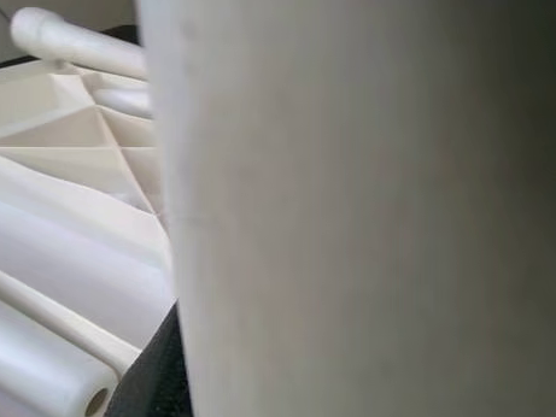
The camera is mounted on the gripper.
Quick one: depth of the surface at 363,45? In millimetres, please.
48 mm
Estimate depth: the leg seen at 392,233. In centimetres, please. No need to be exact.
5 cm
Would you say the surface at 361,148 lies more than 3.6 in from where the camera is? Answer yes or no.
No
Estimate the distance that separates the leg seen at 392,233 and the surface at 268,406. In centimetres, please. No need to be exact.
3 cm
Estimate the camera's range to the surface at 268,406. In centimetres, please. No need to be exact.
6 cm
